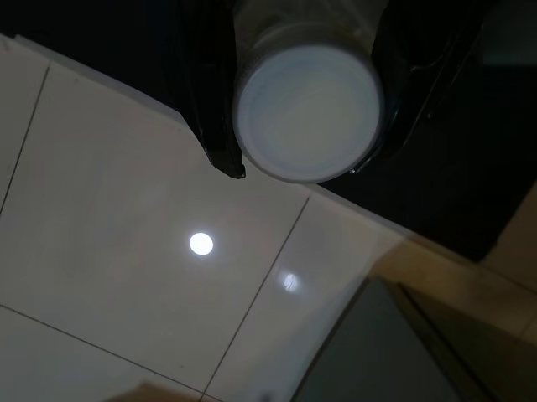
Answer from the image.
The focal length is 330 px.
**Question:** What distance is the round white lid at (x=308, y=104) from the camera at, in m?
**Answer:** 0.07

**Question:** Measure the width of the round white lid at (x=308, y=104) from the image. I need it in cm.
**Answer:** 3

